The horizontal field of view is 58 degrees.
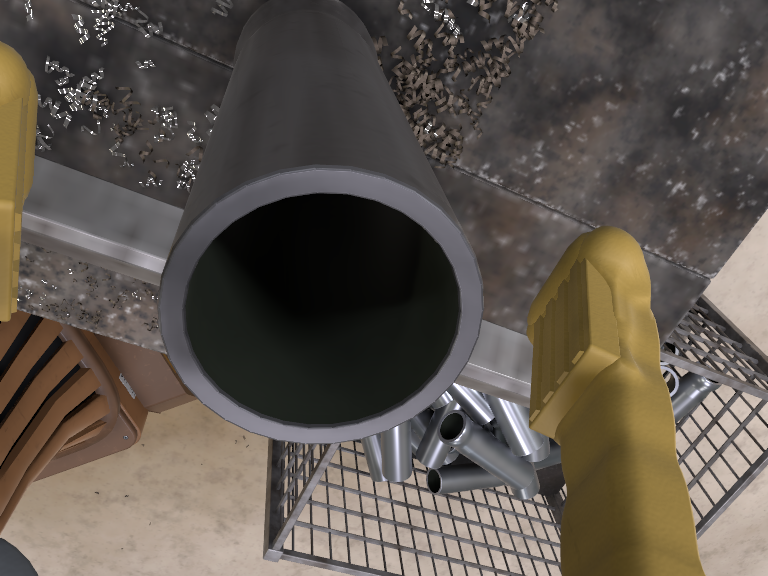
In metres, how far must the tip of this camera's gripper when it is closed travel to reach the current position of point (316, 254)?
0.04

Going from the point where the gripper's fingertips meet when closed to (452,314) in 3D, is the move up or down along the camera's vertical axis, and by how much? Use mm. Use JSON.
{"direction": "down", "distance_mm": 21}

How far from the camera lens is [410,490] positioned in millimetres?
1612

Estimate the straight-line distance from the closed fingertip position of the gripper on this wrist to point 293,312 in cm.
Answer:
2.5

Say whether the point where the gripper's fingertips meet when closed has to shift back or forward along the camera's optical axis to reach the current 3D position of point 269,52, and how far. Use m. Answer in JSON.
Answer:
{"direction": "forward", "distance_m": 0.036}

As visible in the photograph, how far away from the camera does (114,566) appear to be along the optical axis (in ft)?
5.33

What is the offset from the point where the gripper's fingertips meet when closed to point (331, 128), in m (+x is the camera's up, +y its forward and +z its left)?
(0.009, -0.025, -0.005)

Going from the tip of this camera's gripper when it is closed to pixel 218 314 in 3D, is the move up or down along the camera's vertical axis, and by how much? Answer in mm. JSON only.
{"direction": "down", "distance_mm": 21}

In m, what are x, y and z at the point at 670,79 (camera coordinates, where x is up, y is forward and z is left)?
(0.086, 0.284, -0.119)

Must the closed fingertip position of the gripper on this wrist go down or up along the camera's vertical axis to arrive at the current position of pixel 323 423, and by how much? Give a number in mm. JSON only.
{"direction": "down", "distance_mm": 39}

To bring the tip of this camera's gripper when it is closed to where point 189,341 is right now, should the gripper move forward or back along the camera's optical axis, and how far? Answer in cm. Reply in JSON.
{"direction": "back", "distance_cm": 2.9}

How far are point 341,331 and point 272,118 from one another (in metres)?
0.05

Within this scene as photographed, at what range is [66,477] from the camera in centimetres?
147.6

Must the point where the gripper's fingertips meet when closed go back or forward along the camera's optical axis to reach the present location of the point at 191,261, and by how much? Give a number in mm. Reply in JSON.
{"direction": "back", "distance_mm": 37}

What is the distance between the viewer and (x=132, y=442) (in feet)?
3.91

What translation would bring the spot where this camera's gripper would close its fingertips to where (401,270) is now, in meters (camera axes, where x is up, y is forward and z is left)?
(-0.013, 0.011, -0.017)

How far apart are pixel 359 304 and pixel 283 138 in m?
0.05

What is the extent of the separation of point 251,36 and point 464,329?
0.15 metres

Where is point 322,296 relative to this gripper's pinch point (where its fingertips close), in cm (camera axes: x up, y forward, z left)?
(-1.8, 1.9, 0.1)

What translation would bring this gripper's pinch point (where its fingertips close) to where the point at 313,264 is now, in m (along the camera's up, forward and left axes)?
(-0.011, 0.032, 0.004)
